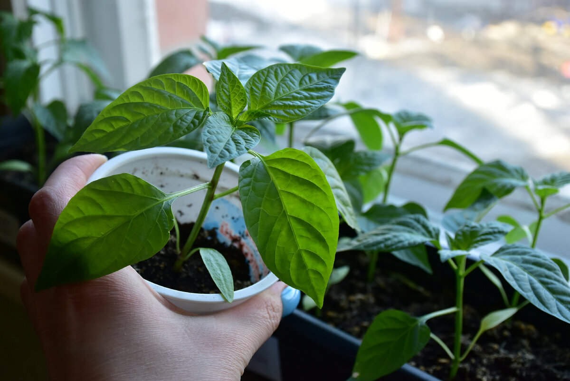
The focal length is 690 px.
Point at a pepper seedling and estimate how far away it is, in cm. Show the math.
Pixel: (224, 136)
Edges: (60, 216), (304, 152)
Span in pixels = sqrt((304 - 60)^2 + (216 - 152)^2) = 252 px
Physical span ≈ 8.9 cm
Depth = focal length * physical span / span in pixels = 690 * 8.9 / 252 = 24.4 cm
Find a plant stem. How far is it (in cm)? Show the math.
Pixel: (200, 216)
Edges: (177, 269), (223, 162)
Span in pixels = sqrt((223 - 177)^2 + (269 - 162)^2) = 116 px
Physical span ≈ 4.7 cm
Depth = focal length * physical span / span in pixels = 690 * 4.7 / 116 = 28.0 cm
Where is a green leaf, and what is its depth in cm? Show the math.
Pixel: (291, 218)
Edges: (270, 155), (320, 307)
Span in pixels = sqrt((320 - 270)^2 + (307 - 155)^2) = 160 px
Physical span ≈ 5.6 cm
Depth = focal length * physical span / span in pixels = 690 * 5.6 / 160 = 24.1 cm
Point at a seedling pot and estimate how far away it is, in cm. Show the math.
Pixel: (188, 209)
Edges: (152, 149), (248, 297)
Span in pixels = sqrt((248 - 152)^2 + (297 - 149)^2) = 176 px
Physical span ≈ 8.1 cm
Depth = focal length * physical span / span in pixels = 690 * 8.1 / 176 = 31.8 cm
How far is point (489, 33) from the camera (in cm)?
40.7
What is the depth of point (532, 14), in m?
0.38
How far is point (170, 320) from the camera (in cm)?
26.5
